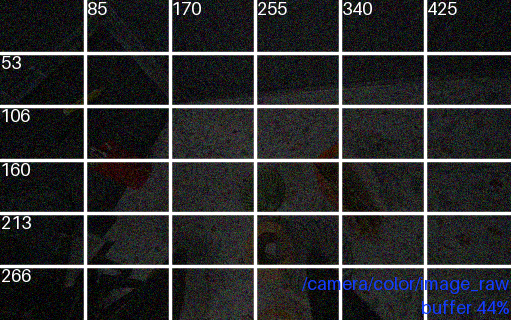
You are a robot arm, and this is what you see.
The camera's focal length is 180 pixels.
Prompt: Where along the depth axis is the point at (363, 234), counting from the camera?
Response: 13 in

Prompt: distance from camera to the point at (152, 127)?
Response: 32 in

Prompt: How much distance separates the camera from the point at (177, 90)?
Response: 34 in

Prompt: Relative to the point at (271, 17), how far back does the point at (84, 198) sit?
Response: 6 in

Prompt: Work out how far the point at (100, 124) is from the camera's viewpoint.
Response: 25 in

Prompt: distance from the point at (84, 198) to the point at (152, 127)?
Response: 14 in

